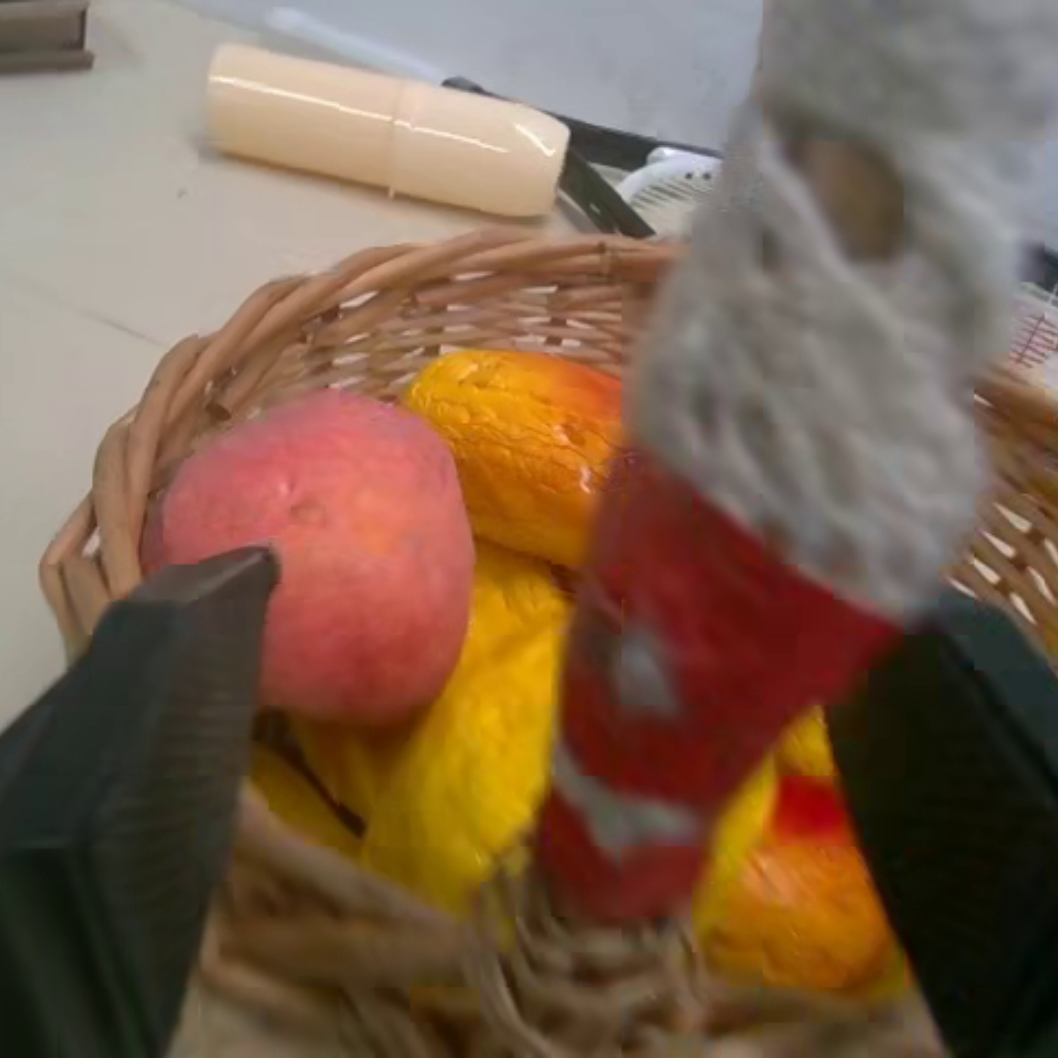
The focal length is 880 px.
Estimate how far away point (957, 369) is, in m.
0.062
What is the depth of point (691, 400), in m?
0.066
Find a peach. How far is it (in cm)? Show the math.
Position in the image: (336, 479)
Edge pixels: (229, 431), (447, 677)
Apparent size = sqrt((447 - 229)^2 + (677 - 431)^2) = 329 px
Actual size ≈ 5.8 cm
Depth = focal length * actual size / apparent size = 880 * 5.8 / 329 = 15.5 cm
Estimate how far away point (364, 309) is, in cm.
21.6
